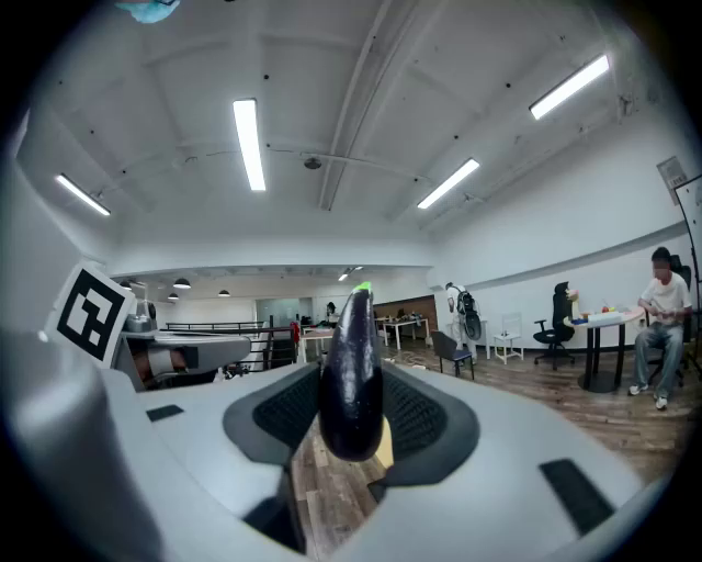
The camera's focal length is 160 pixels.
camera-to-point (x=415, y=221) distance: 4.09 m
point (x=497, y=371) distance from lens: 1.92 m
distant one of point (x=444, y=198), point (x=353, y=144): point (x=444, y=198)
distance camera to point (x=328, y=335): 3.55 m
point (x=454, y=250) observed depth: 3.64 m
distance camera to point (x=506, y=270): 2.51 m
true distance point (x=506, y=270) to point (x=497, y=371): 1.86 m
